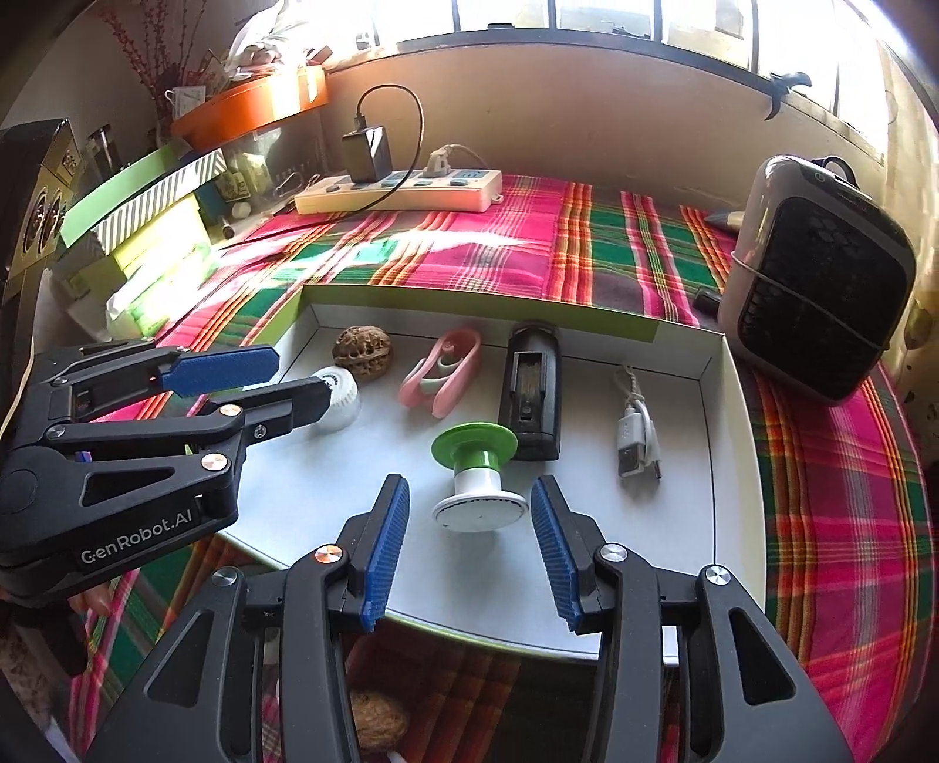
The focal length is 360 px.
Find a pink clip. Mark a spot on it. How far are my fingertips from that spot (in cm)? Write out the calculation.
Where the fingertips would meet: pixel (469, 493), depth ≈ 12.9 cm
Pink clip: pixel (455, 356), depth ≈ 17.8 cm
Forward = object depth − fingertip depth = 17.8 − 12.9 = 4.9 cm
Right of the fingertips ≈ -0.7 cm
Down from the fingertips ≈ -5.5 cm
Straight-line distance = √(forward² + right² + down²) = √(4.9² + (-0.7)² + (-5.5)²) = 7.4 cm
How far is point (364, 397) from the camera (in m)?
0.18
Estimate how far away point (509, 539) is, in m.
0.13
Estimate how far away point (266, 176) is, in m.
0.42
